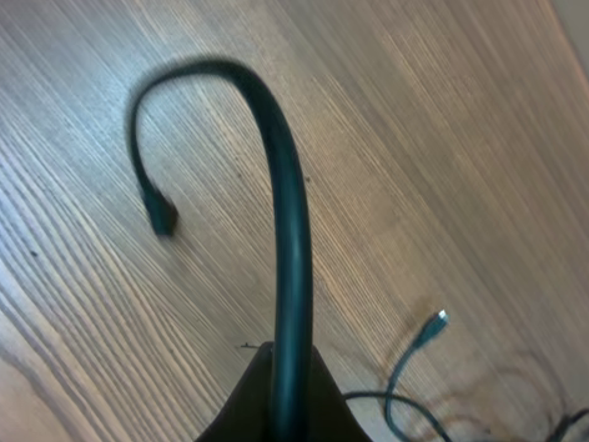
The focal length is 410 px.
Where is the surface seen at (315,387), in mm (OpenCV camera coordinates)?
(4, 29, 71)

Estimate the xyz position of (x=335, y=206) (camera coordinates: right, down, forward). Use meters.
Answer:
(0.037, -0.013, 0.372)

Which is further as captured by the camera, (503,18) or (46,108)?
(503,18)

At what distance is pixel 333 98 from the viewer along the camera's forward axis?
0.37 metres

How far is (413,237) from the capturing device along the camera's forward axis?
395 millimetres

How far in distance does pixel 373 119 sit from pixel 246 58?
12.8cm

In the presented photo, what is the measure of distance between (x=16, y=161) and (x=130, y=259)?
4.36 inches

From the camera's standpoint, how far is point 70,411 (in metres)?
0.32

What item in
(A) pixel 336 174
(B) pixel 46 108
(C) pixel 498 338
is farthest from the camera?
(C) pixel 498 338

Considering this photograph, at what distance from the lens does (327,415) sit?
62 mm

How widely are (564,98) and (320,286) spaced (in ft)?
1.12

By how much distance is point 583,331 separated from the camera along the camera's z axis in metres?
0.46

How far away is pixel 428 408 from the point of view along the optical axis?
40.5cm

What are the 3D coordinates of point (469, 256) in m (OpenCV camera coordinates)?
(0.179, 0.036, 0.414)

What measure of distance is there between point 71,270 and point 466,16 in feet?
1.42

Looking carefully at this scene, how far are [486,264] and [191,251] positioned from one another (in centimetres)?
29.7

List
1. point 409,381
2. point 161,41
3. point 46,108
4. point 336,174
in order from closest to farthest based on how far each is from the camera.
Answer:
point 46,108, point 161,41, point 336,174, point 409,381

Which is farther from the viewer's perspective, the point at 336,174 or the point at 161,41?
the point at 336,174

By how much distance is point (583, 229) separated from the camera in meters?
0.45

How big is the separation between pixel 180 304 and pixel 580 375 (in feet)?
1.48

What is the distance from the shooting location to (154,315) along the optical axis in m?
0.33

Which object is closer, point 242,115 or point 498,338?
point 242,115

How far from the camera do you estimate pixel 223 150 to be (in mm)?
344
